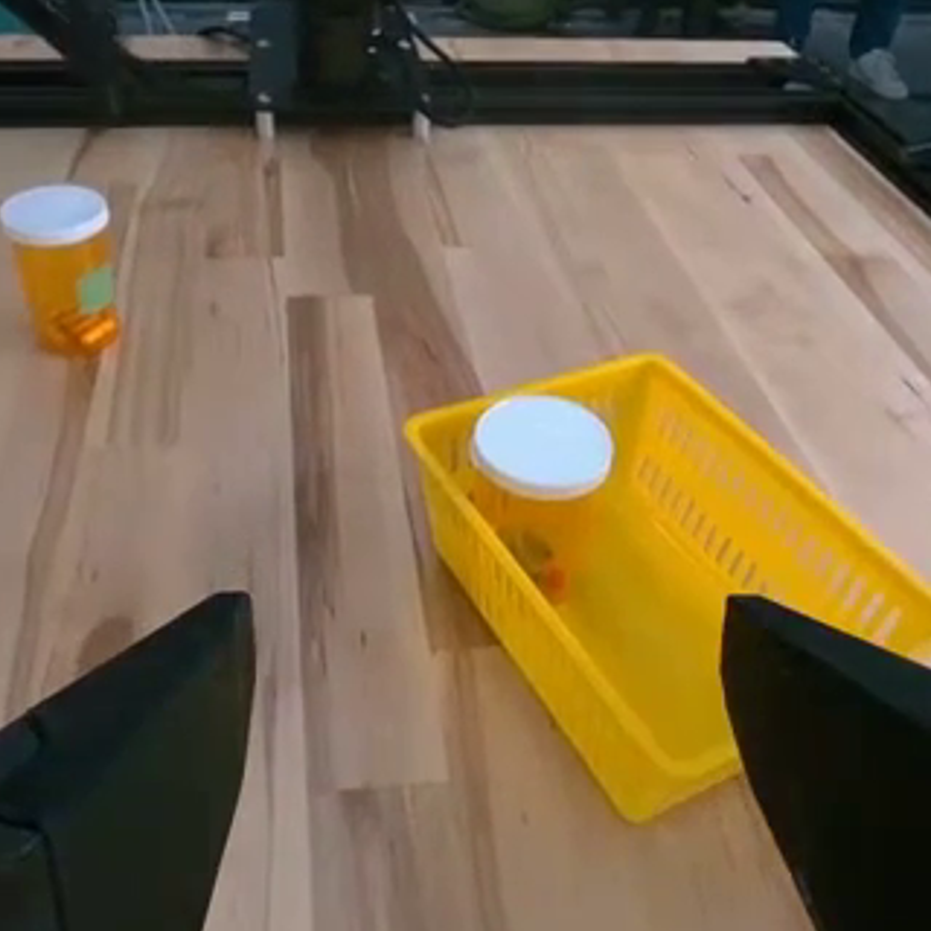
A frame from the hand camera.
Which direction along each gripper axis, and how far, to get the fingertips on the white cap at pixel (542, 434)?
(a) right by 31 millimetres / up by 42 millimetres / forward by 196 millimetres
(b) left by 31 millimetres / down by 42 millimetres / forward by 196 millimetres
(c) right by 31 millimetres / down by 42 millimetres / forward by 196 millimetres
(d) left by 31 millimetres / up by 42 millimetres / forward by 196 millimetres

(c) right by 31 millimetres / down by 42 millimetres / forward by 196 millimetres

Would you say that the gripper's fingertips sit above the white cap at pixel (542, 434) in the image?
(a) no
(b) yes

(a) no

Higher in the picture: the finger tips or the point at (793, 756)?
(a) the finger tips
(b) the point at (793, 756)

(a) the finger tips

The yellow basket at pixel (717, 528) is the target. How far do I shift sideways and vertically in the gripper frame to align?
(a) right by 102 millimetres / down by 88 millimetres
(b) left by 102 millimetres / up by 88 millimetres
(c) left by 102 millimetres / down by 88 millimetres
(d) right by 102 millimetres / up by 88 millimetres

(a) right by 102 millimetres / down by 88 millimetres

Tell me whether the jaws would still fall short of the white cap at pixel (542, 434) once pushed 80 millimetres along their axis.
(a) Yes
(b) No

(a) Yes

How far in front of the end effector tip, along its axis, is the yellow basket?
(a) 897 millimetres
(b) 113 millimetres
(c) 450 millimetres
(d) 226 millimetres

(d) 226 millimetres

